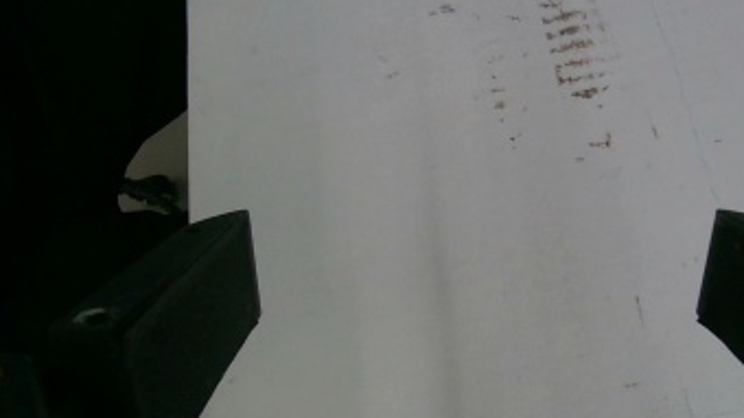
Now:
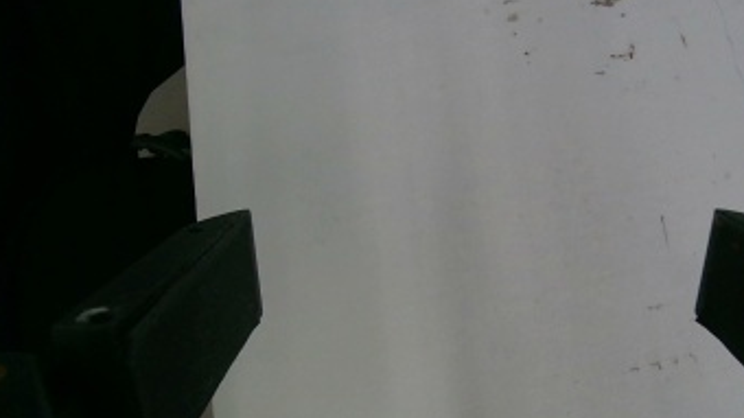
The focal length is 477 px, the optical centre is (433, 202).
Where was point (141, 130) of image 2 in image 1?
[127, 176]
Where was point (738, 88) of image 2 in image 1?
[704, 178]
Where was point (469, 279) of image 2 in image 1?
[455, 354]
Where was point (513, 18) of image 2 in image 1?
[500, 106]
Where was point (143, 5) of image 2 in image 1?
[140, 63]
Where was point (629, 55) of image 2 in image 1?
[605, 144]
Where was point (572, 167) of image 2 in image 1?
[553, 247]
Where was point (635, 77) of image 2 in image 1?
[612, 164]
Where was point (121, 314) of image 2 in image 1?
on the gripper
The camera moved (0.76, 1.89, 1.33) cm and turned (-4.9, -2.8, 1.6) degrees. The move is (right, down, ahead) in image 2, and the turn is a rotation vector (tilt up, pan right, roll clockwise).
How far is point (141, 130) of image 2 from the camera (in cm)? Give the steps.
Same point in image 1: (127, 176)
Lens distortion: small
Corrected for the turn = (127, 176) rotated by (4.9, 2.8, -1.6) degrees = (156, 144)
Shift in x = 156 − 141 = 15 px
Pixels from centre = 156 − 433 = -277 px
Depth = (focal length × move right − pixels from centre × move ahead) / shift = (477 × 0.76 − (-277) × 1.33) / 15 = (362.52 − (-368.41)) / 15 = 730.93 / 15 = 48.7 cm
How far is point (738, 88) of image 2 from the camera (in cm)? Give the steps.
Same point in image 1: (704, 178)
Lens distortion: small
Corrected for the turn = (704, 178) rotated by (4.9, 2.8, -1.6) degrees = (737, 127)
Shift in y = 127 − 88 = 39 px
Pixels from centre = 127 − 202 = -75 px
Depth = (focal length × move down − pixels from centre × move ahead) / shift = (477 × 1.89 − (-75) × 1.33) / 39 = (901.53 − (-99.75)) / 39 = 1001.28 / 39 = 25.7 cm
